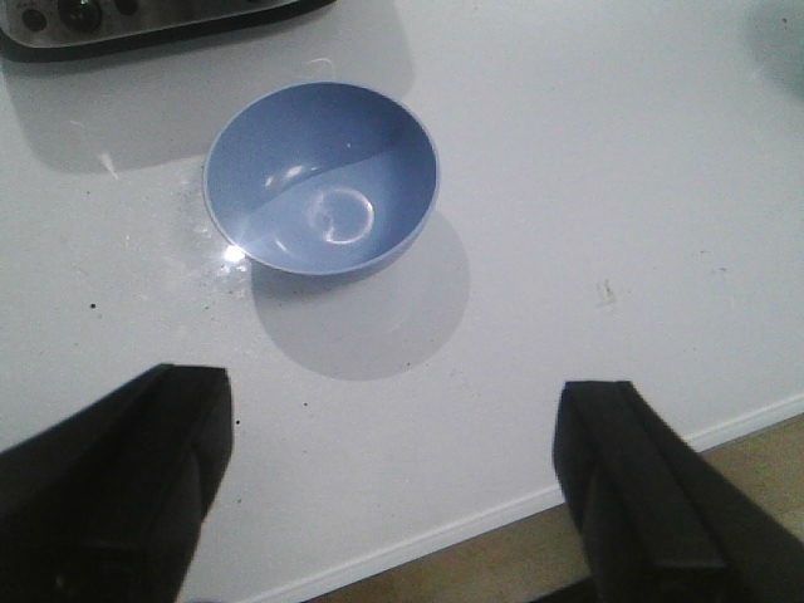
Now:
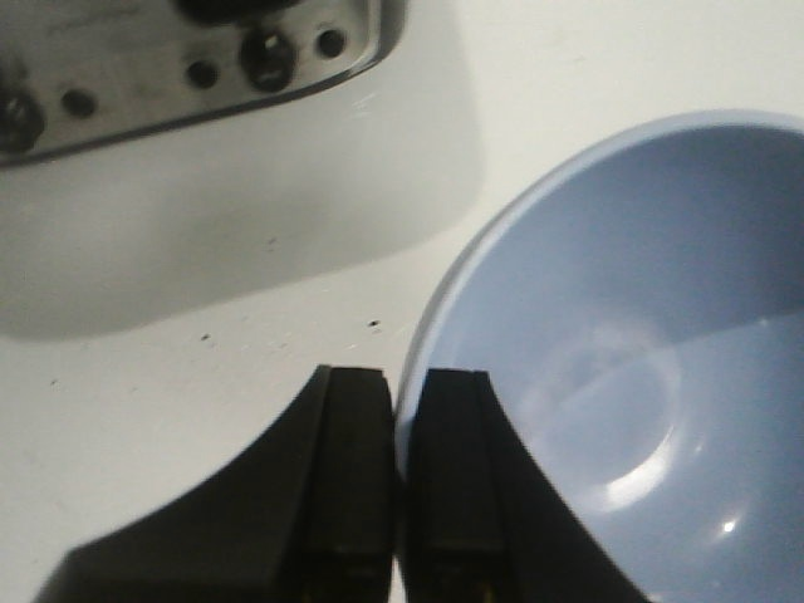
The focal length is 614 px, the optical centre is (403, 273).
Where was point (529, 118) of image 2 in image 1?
[446, 43]
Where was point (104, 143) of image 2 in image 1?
[140, 58]
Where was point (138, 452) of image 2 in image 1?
[140, 245]
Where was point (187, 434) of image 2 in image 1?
[179, 233]
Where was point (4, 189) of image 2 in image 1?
[66, 83]
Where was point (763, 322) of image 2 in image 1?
out of view
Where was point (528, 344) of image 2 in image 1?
out of view
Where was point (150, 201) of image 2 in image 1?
[168, 90]
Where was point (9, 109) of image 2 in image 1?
[81, 1]
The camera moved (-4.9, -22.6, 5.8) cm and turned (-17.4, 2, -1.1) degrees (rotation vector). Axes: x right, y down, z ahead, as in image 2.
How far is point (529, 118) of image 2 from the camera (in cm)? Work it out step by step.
Same point in image 1: (446, 43)
Lens distortion: small
Without the rotation = (446, 43) rotated by (17.4, -2, 1.1) degrees = (438, -204)
Parallax in y = -204 - 118 = -322 px
Pixels from centre = -204 - 273 = -477 px
Depth = (focal length × move down - pixels from centre × move ahead) / parallax = (614 × (-22.6) - (-477) × 5.8) / (-322) = (-13876.4 - (-2766.6)) / (-322) = -11109.8 / (-322) = 34.5 cm
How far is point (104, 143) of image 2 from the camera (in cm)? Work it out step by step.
Same point in image 1: (140, 58)
Lens distortion: small
Without the rotation = (140, 58) rotated by (17.4, -2, 1.1) degrees = (71, -198)
Parallax in y = -198 - 143 = -341 px
Pixels from centre = -198 - 273 = -471 px
Depth = (focal length × move down - pixels from centre × move ahead) / parallax = (614 × (-22.6) - (-471) × 5.8) / (-341) = (-13876.4 - (-2731.8)) / (-341) = -11144.6 / (-341) = 32.7 cm
